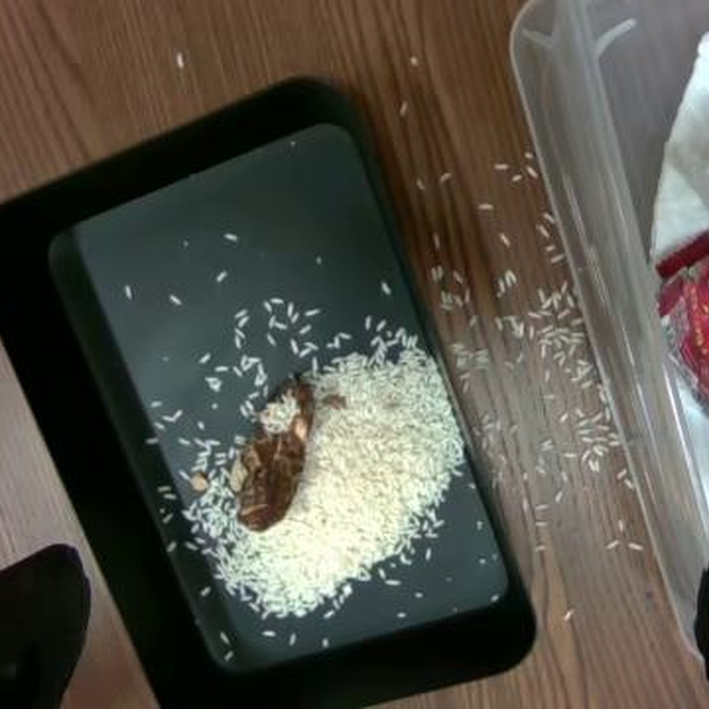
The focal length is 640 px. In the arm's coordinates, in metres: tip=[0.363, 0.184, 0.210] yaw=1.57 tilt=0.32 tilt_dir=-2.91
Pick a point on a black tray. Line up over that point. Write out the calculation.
Black tray: pixel (85, 239)
Where the gripper would land: (430, 364)
Gap right in the image: about -0.170 m
Gap up in the image: about 0.059 m
Image right, in the arm's axes = (cos(yaw), sin(yaw)) = (cos(1.57), sin(1.57)) = (0.001, 1.000)
Image up, in the arm's axes = (-sin(yaw), cos(yaw)) = (-1.000, 0.001)
Move = gap right * image right + gap up * image up = -0.170 * (0.001, 1.000) + 0.059 * (-1.000, 0.001) = (-0.059, -0.170) m
New position = tip + move = (0.363, 0.184) + (-0.059, -0.170) = (0.304, 0.014) m
Distance to move = sqrt((-0.059)^2 + (-0.170)^2) = 0.180 m
Lined up already (within 0.02 m)? 0.180 >= 0.02, so no
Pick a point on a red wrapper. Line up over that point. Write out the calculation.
Red wrapper: pixel (706, 306)
Where the gripper would land: (430, 364)
Gap right in the image: about 0.116 m
Gap up in the image: about 0.032 m
Image right, in the arm's axes = (cos(yaw), sin(yaw)) = (cos(1.57), sin(1.57)) = (0.001, 1.000)
Image up, in the arm's axes = (-sin(yaw), cos(yaw)) = (-1.000, 0.001)
Move = gap right * image right + gap up * image up = 0.116 * (0.001, 1.000) + 0.032 * (-1.000, 0.001) = (-0.032, 0.116) m
New position = tip + move = (0.363, 0.184) + (-0.032, 0.116) = (0.331, 0.300) m
Distance to move = sqrt((-0.032)^2 + 0.116^2) = 0.120 m
Lined up already (within 0.02 m)? 0.120 >= 0.02, so no
